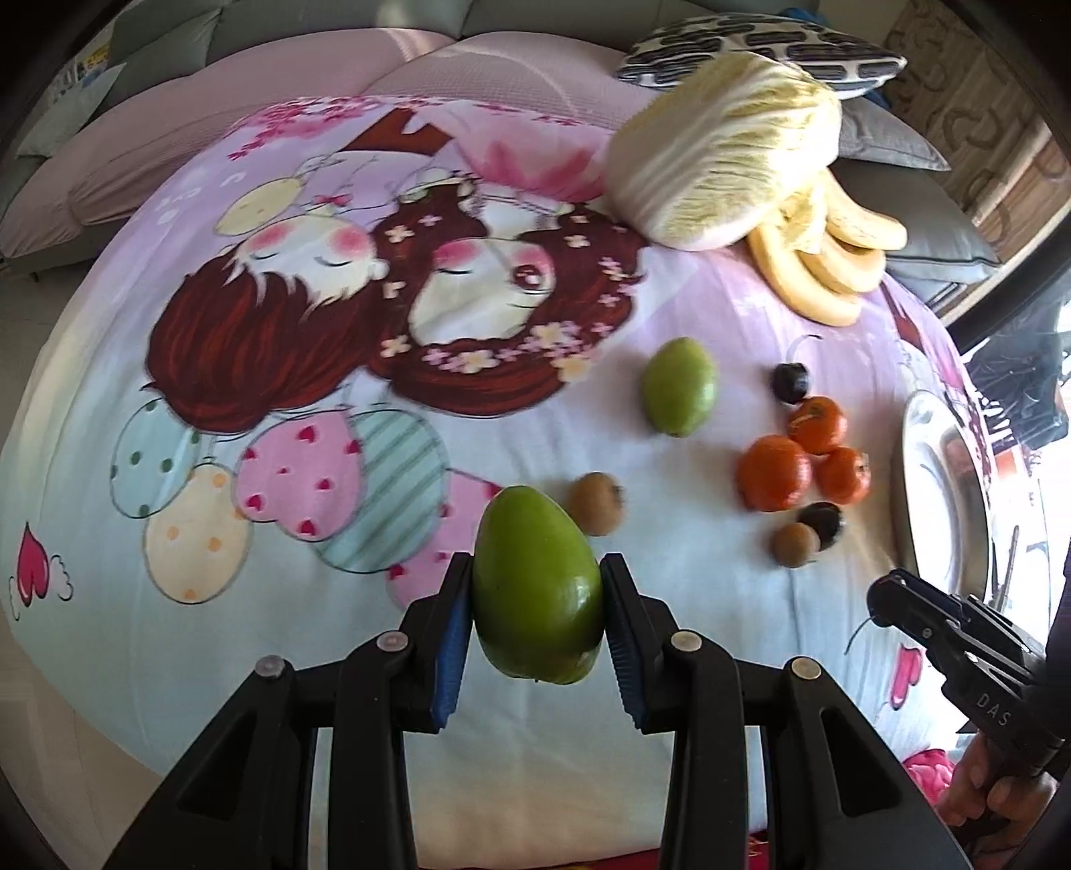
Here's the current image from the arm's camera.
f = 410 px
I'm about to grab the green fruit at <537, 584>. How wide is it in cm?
3.2 cm

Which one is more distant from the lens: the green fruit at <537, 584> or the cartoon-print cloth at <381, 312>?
the cartoon-print cloth

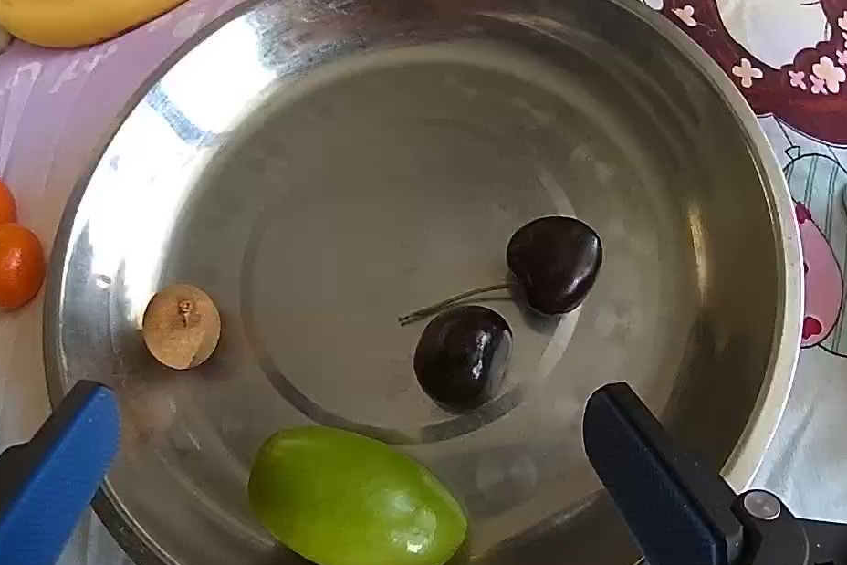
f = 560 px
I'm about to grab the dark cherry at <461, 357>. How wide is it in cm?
2.3 cm

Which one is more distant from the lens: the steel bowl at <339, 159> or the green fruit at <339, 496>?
the steel bowl

